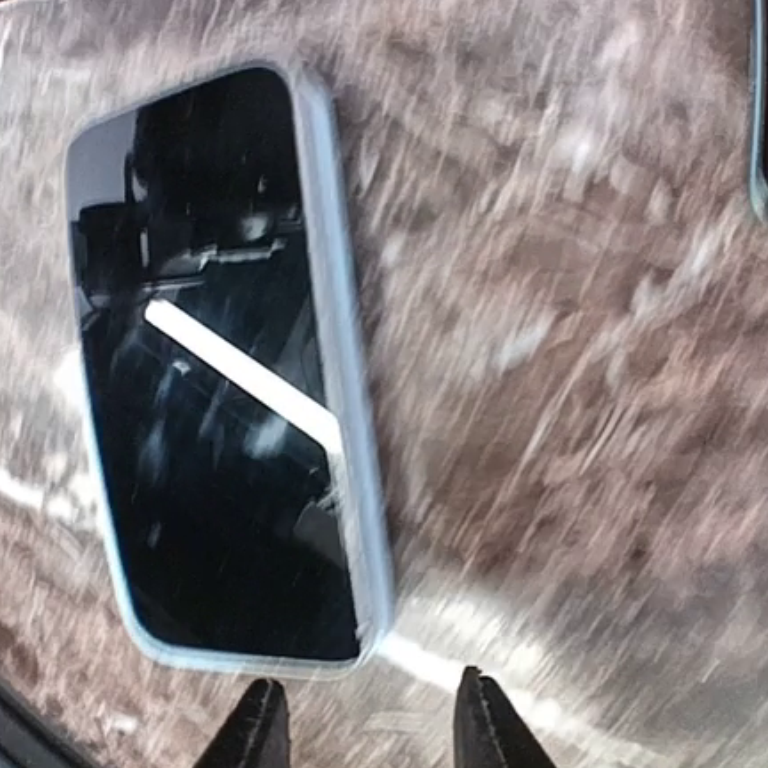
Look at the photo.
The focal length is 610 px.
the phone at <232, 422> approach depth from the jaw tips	58 mm
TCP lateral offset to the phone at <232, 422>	32 mm to the left
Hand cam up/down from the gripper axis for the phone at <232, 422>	up
